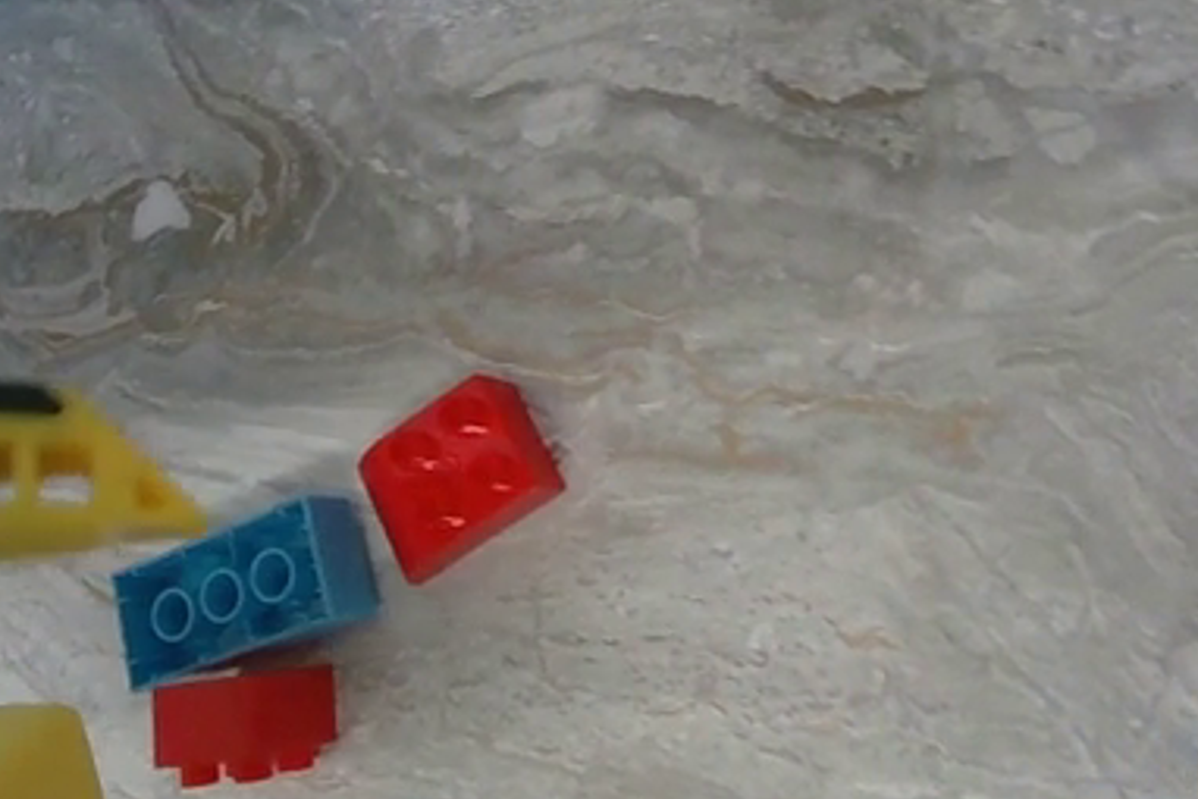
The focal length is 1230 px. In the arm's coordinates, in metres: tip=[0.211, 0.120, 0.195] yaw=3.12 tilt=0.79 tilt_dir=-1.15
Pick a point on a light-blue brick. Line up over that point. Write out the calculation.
Light-blue brick: pixel (246, 590)
Spot straight below the gripper: (995, 653)
Error right in the image ≈ -0.175 m
Error up in the image ≈ 0.016 m
Image right, in the arm's axes = (cos(yaw), sin(yaw)) = (cos(3.12), sin(3.12)) = (-1.000, 0.022)
Image up, in the arm's axes = (-sin(yaw), cos(yaw)) = (-0.022, -1.000)
Move = error right × image right + error up × image up = -0.175 × (-1.000, 0.022) + 0.016 × (-0.022, -1.000) = (0.175, -0.020) m
Goal = tip + move = (0.211, 0.120) + (0.175, -0.020) = (0.386, 0.100) m
Distance to move = √(0.175² + (-0.020)²) = 0.176 m
Already lined up (within 0.02 m)? 0.176 ≥ 0.02, so no
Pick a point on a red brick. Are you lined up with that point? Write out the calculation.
Red brick: pixel (462, 471)
Spot straight below the gripper: (995, 653)
Error right in the image ≈ -0.116 m
Error up in the image ≈ 0.044 m
Image right, in the arm's axes = (cos(yaw), sin(yaw)) = (cos(3.12), sin(3.12)) = (-1.000, 0.022)
Image up, in the arm's axes = (-sin(yaw), cos(yaw)) = (-0.022, -1.000)
Move = error right × image right + error up × image up = -0.116 × (-1.000, 0.022) + 0.044 × (-0.022, -1.000) = (0.115, -0.047) m
Goal = tip + move = (0.211, 0.120) + (0.115, -0.047) = (0.326, 0.073) m
Distance to move = √(0.115² + (-0.047)²) = 0.124 m
Lined up (within 0.02 m)? 0.124 ≥ 0.02, so no
